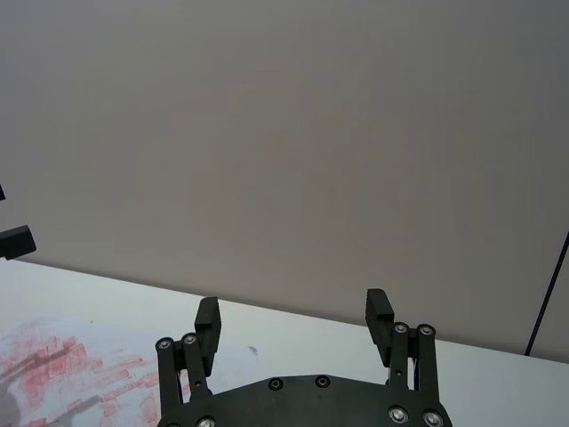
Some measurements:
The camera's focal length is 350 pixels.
Tell me the distance from the viewpoint to the paper at [53, 366]. (in mm) No need to be exact. Just the number.
362
Tell me the distance from the viewpoint to the spot at pixel [224, 203]. (in mm) No need to be exact. Just the number.
422
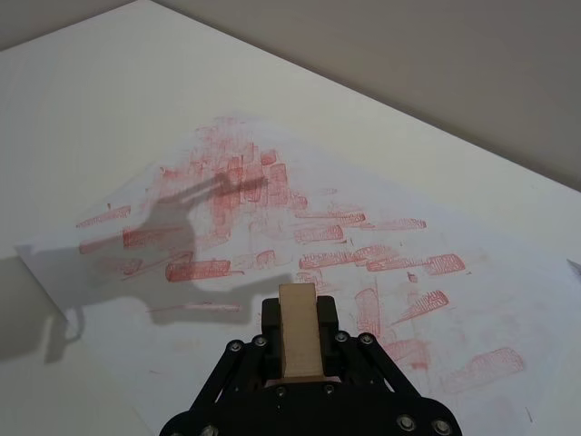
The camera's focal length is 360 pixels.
Tell me the distance from the viewpoint to the spot at pixel [272, 108]. (in mm) No need to be exact. Just the number.
296
Tell me the distance from the viewpoint to the stamp at [300, 331]. (in mm) No need to be exact. Just the number.
153
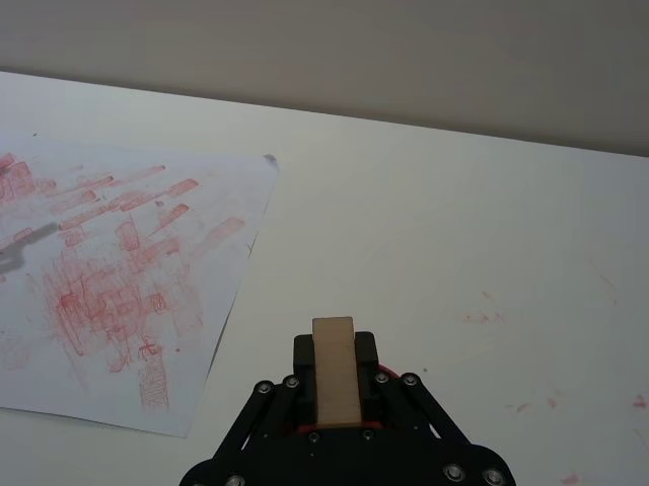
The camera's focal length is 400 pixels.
Tell me the distance from the viewpoint to the stamp at [335, 376]. (in mm) No need to be exact. Just the number.
152
Tell me the distance from the viewpoint to the spot at pixel [154, 97]. (in mm) No need to be exact. Just the number.
361
